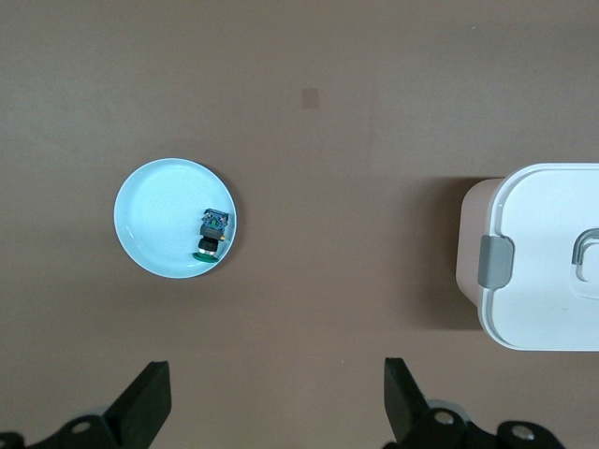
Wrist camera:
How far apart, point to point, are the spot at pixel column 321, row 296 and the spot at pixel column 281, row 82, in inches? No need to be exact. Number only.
13

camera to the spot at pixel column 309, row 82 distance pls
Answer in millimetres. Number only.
544

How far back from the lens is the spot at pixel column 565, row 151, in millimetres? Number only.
573

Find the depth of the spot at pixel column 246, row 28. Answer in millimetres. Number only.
529

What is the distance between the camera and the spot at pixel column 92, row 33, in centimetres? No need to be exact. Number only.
52

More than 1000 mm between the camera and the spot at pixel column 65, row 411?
nope

